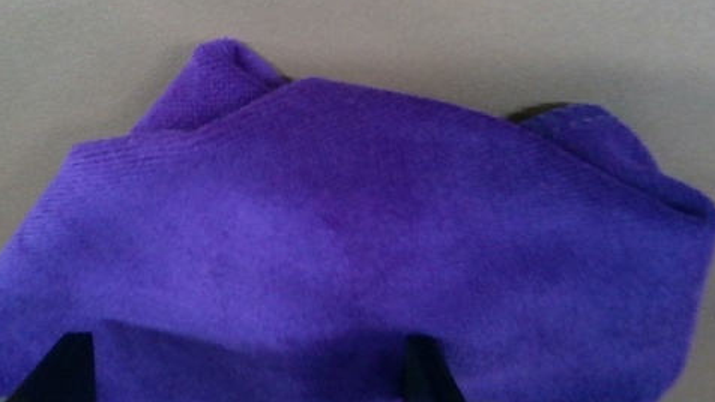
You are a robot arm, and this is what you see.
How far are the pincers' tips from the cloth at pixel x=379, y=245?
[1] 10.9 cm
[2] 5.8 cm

[2] 5.8 cm

